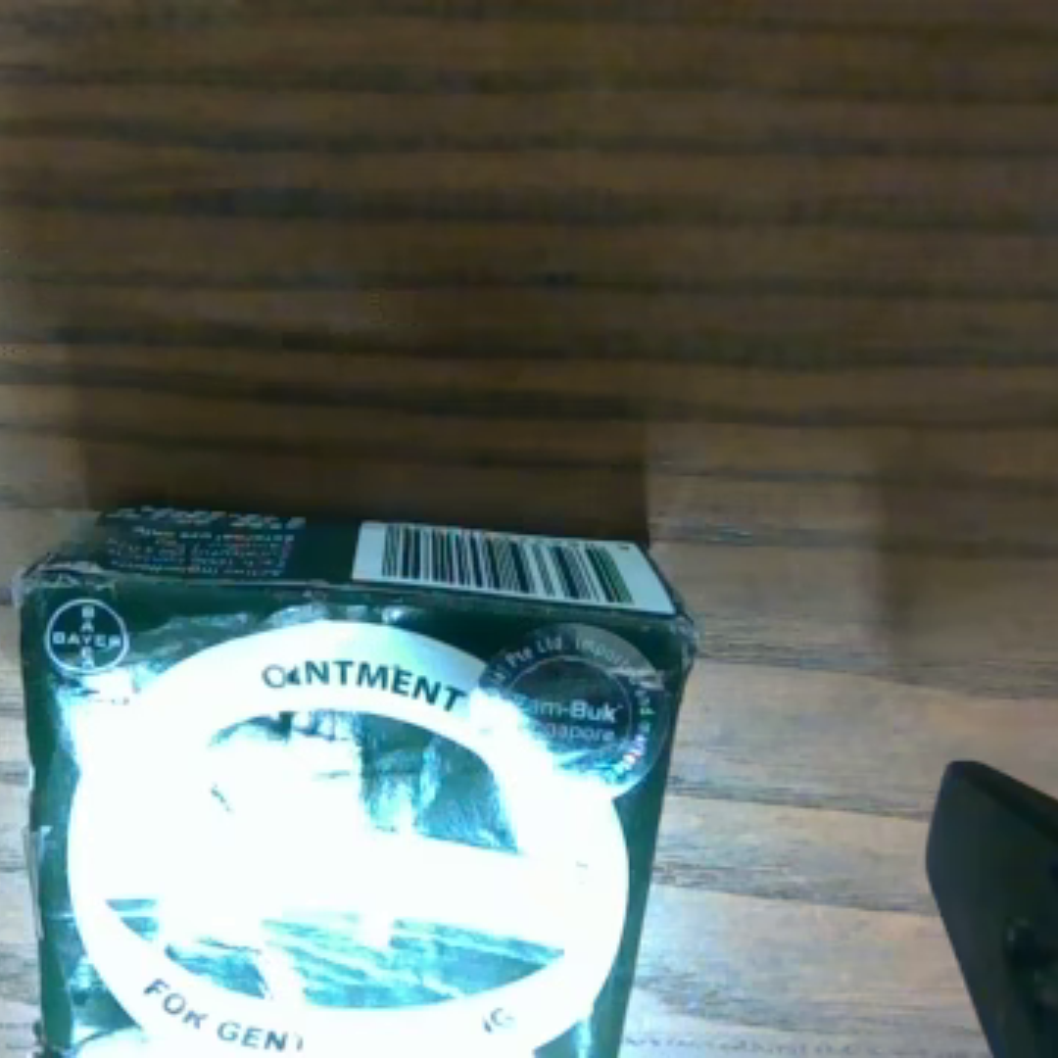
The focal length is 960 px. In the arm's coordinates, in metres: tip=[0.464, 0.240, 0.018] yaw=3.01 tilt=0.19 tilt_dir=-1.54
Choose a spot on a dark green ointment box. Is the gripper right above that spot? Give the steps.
Dark green ointment box: at (351, 794)
Going straight down, the gripper lands at: (412, 875)
Offset right in the image ≈ -0.006 m
Offset up in the image ≈ 0.012 m
Image right, in the arm's axes = (cos(yaw), sin(yaw)) = (cos(3.01), sin(3.01)) = (-0.991, 0.131)
Image up, in the arm's axes = (-sin(yaw), cos(yaw)) = (-0.131, -0.991)
Move = offset right × image right + offset up × image up = -0.006 × (-0.991, 0.131) + 0.012 × (-0.131, -0.991) = (0.004, -0.013) m
Target = tip + move = (0.464, 0.240) + (0.004, -0.013) = (0.468, 0.227) m
Length of the move = √(0.004² + (-0.013)²) = 0.014 m
Lined up (within 0.02 m)? 0.014 < 0.02, so yes
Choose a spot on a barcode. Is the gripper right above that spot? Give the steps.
Barcode: at (498, 556)
Going straight down, the gripper lands at: (412, 875)
Offset right in the image ≈ 0.008 m
Offset up in the image ≈ 0.030 m
Image right, in the arm's axes = (cos(yaw), sin(yaw)) = (cos(3.01), sin(3.01)) = (-0.991, 0.131)
Image up, in the arm's axes = (-sin(yaw), cos(yaw)) = (-0.131, -0.991)
Move = offset right × image right + offset up × image up = 0.008 × (-0.991, 0.131) + 0.030 × (-0.131, -0.991) = (-0.012, -0.029) m
Target = tip + move = (0.464, 0.240) + (-0.012, -0.029) = (0.452, 0.211) m
Length of the move = √((-0.012)² + (-0.029)²) = 0.031 m
Lined up (within 0.02 m)? 0.031 ≥ 0.02, so no
